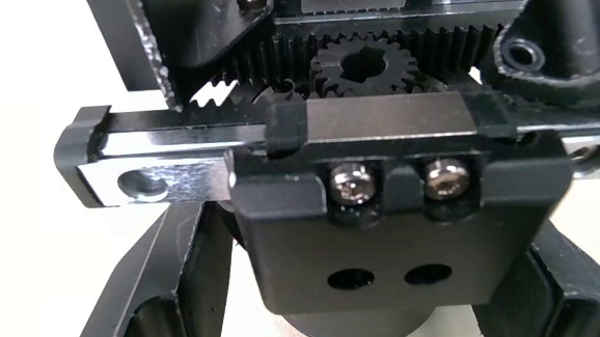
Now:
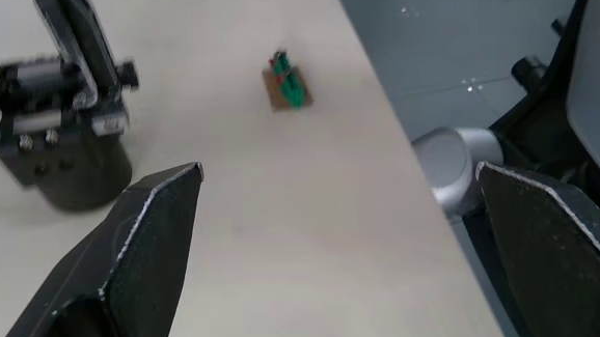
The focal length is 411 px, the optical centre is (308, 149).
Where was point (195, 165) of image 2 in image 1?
on the gripper
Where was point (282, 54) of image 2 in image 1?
out of view
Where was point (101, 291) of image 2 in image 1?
on the gripper
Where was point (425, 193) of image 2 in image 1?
out of view
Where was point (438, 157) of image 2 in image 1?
out of view
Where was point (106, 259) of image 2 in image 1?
on the gripper
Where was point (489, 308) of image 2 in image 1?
out of view
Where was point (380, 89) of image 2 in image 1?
out of view
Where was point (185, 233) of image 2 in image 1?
on the gripper
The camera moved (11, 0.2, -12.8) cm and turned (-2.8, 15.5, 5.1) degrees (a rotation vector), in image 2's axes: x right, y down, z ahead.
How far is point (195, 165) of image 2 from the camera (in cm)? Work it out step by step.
Same point in image 1: it moves with the camera, so can't triangulate
Depth by eye ≈ 9.4 cm
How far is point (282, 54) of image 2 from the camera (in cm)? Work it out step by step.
Same point in image 1: out of view, so can't triangulate
Depth by eye ≈ 29.3 cm
